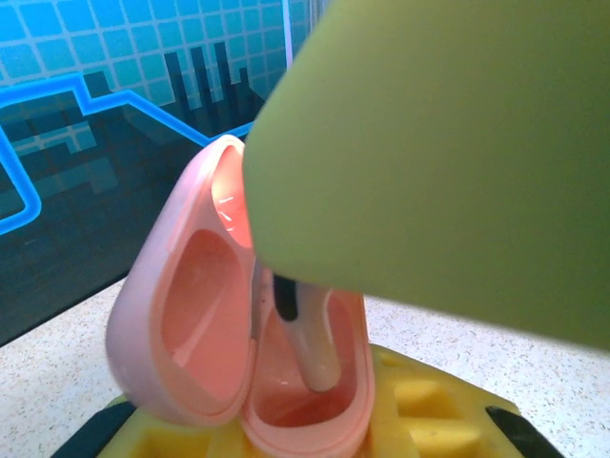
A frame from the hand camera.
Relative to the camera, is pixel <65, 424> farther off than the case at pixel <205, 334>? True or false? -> true
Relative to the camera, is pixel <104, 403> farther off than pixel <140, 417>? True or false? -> true
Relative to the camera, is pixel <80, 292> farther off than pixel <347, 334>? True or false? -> true
